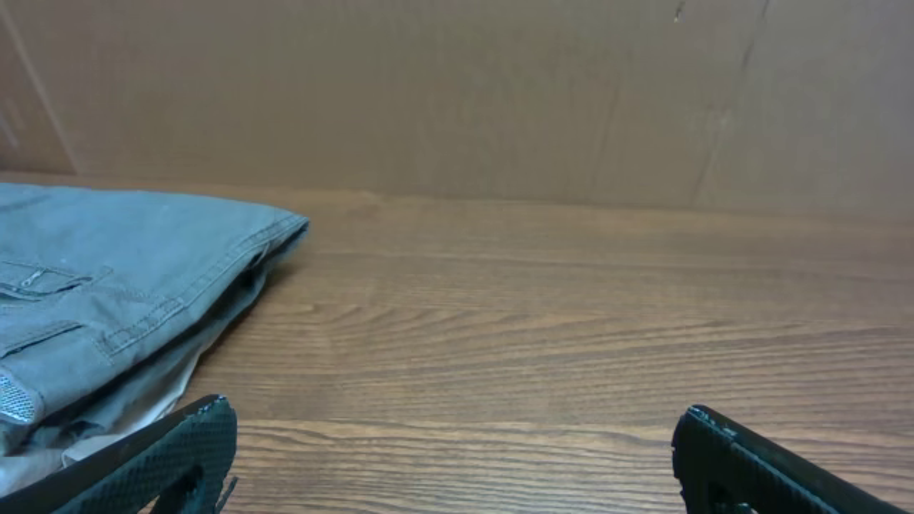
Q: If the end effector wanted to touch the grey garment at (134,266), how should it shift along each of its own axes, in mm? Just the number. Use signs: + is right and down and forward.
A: [-213, 65, 198]
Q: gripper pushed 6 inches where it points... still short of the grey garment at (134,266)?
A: yes
